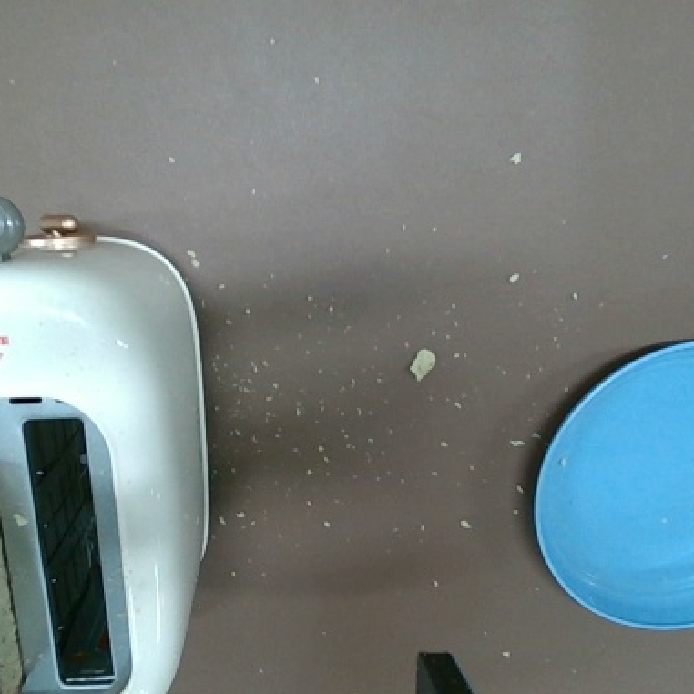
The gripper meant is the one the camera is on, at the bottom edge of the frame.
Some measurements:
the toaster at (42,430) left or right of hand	left
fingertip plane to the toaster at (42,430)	6 inches
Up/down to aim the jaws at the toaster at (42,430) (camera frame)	up
